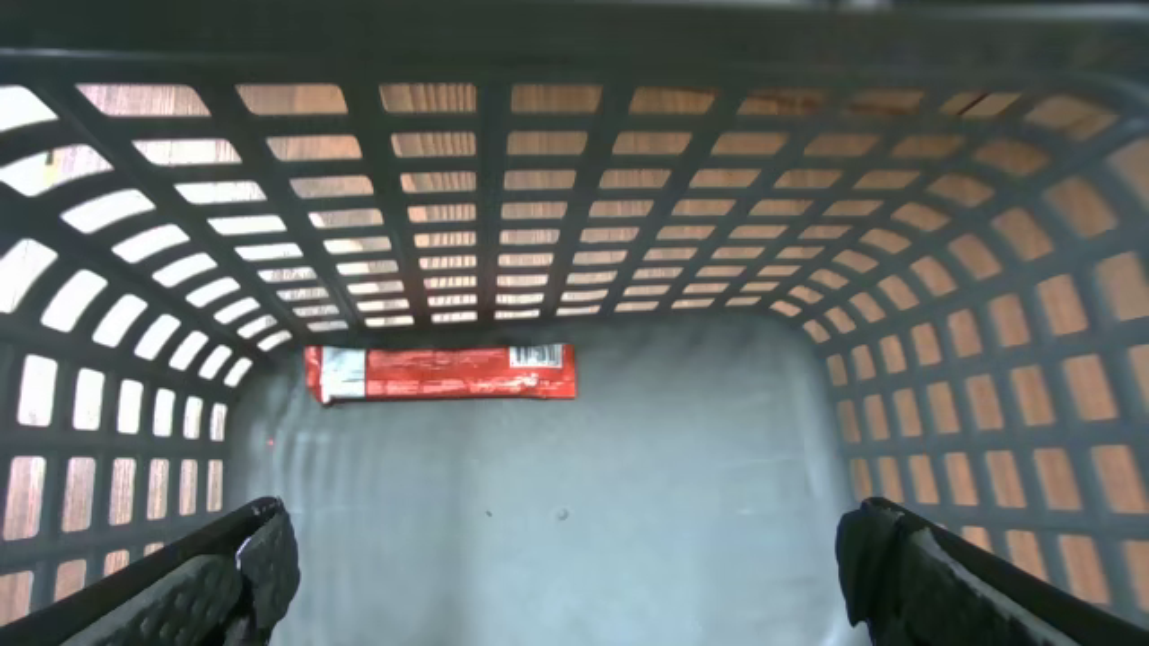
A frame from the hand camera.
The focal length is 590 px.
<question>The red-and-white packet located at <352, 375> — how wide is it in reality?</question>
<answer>0.027 meters.</answer>
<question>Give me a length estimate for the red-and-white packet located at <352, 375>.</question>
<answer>0.155 meters.</answer>
